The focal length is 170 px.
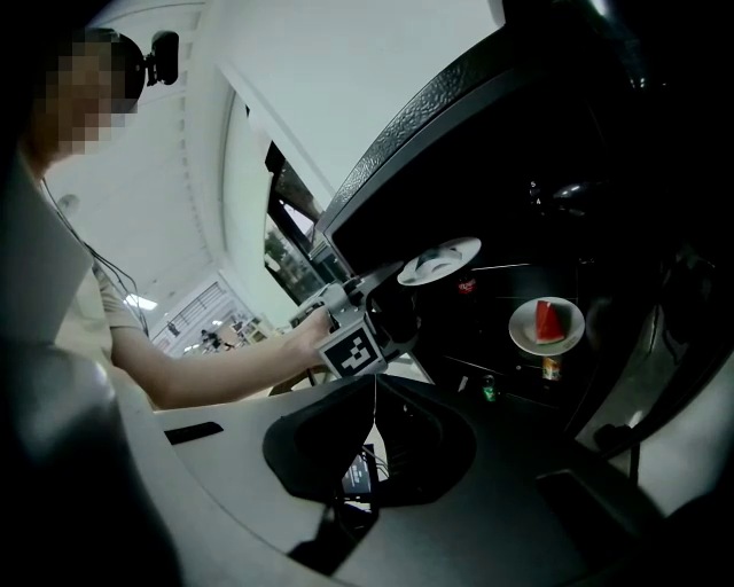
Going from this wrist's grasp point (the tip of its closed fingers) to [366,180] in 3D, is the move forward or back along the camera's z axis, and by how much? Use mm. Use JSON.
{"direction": "forward", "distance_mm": 37}

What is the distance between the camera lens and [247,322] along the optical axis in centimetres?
370.4

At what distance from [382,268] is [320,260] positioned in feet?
4.637

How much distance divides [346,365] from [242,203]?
2199 mm

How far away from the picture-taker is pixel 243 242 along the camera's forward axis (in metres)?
2.070

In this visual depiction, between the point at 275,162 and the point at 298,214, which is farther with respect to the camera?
the point at 298,214

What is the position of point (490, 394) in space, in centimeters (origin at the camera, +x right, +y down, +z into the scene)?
(38.0, 33.8, 45.8)

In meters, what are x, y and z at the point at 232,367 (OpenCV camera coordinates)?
(-0.164, 0.087, 0.157)

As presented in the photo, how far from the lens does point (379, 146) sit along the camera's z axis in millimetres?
110

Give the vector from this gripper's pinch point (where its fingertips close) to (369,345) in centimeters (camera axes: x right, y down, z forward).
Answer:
(0.2, -0.1, 5.7)

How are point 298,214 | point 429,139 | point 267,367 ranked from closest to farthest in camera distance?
point 429,139
point 267,367
point 298,214

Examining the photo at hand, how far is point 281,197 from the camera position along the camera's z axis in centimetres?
141.7

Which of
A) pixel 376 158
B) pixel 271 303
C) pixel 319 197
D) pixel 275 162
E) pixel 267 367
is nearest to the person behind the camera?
pixel 376 158

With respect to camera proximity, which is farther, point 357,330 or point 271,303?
point 271,303

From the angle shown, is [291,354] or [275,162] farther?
[275,162]

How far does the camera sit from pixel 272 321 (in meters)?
3.859

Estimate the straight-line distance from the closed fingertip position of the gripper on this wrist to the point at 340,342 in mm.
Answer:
50

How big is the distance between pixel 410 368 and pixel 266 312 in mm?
3660

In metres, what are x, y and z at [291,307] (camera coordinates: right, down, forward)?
(-1.275, 0.240, 2.514)

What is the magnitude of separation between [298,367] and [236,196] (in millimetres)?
2258

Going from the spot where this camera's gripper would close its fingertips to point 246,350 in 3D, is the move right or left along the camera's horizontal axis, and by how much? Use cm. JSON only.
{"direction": "left", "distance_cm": 14.8}

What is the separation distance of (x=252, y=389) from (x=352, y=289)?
6.86 inches

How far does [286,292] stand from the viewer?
7.533ft

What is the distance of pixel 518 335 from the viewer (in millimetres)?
274

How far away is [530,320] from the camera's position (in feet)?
0.910

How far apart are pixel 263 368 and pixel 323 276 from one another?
151.3 cm

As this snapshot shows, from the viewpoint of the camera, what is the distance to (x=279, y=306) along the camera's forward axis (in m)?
2.783
